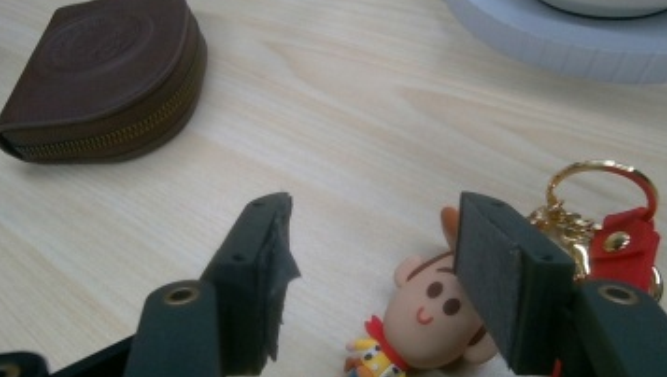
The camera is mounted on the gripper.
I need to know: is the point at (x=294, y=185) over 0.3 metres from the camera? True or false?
false
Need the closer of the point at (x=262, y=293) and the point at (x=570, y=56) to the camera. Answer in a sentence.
Of the point at (x=570, y=56) and the point at (x=262, y=293), the one nearer the lens is the point at (x=262, y=293).
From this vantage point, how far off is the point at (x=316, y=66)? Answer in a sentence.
Along the camera's viewing axis, the point at (x=316, y=66) is 0.209 metres out.
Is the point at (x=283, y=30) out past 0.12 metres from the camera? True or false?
true
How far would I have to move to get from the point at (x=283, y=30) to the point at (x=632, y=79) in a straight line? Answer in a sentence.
A straight line from the point at (x=283, y=30) to the point at (x=632, y=79) would be 0.172 metres long.
